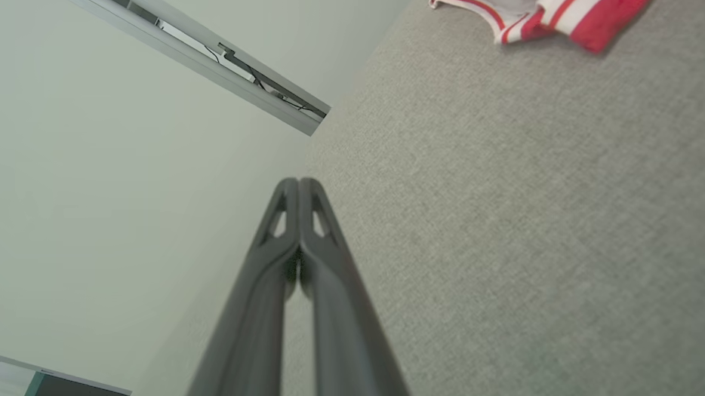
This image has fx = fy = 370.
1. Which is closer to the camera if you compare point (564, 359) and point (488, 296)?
point (564, 359)
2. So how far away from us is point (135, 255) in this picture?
838 mm
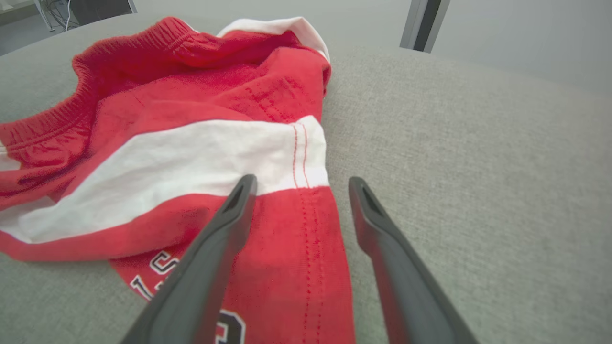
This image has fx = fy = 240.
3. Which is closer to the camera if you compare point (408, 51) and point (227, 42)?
point (227, 42)
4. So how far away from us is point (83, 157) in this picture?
160 mm
